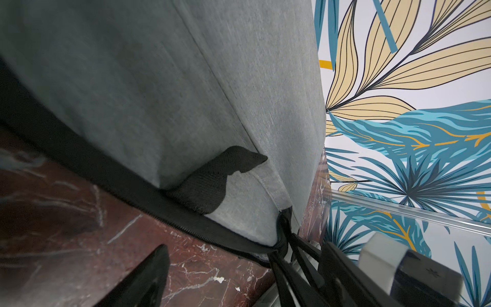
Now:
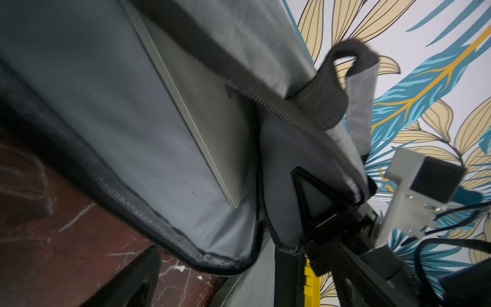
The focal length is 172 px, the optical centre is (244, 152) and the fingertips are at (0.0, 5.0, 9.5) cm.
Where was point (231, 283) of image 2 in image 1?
[268, 298]
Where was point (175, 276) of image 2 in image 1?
[214, 288]
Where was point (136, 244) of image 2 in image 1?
[178, 256]
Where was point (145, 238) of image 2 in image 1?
[187, 249]
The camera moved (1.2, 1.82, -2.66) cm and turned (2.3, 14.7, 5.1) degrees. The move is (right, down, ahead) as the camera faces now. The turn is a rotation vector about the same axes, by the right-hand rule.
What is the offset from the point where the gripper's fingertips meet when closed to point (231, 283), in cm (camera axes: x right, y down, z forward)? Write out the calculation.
Same point in image 1: (268, 298)
Lens distortion: small
With the camera's turn undone = (268, 298) rotated by (-2.3, -14.7, -5.1) degrees = (237, 308)
Parallax in y = 308 − 283 = 25 px
Pixels from centre = 308 − 152 = 156 px
Depth = (focal length × move down − pixels from centre × move ahead) ÷ parallax = (172 × 1.82 − 156 × (-2.66)) ÷ 25 = (313.04 − (-414.96)) ÷ 25 = 728 ÷ 25 = 29.1 cm
Right of the camera ≈ -2.3 cm
Down from the camera ≈ 20.6 cm
Offset = (right, down, depth) − fingertips = (-2.3, 20.6, 29.1) − (0.0, 5.0, 9.5) = (-2.3, 15.6, 19.6) cm
Between the fingers? no
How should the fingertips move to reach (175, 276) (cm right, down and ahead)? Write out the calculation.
Same point in image 1: (214, 288)
Lens distortion: small
With the camera's turn undone = (214, 288) rotated by (-2.3, -14.7, -5.1) degrees = (178, 315)
Parallax in y = 315 − 276 = 39 px
Pixels from centre = 315 − 152 = 163 px
Depth = (focal length × move down − pixels from centre × move ahead) ÷ parallax = (172 × 1.82 − 163 × (-2.66)) ÷ 39 = (313.04 − (-433.58)) ÷ 39 = 746.62 ÷ 39 = 19.1 cm
Right of the camera ≈ -7.8 cm
Down from the camera ≈ 12.9 cm
Offset = (right, down, depth) − fingertips = (-7.8, 12.9, 19.1) − (0.0, 5.0, 9.5) = (-7.8, 7.9, 9.6) cm
Between the fingers? no
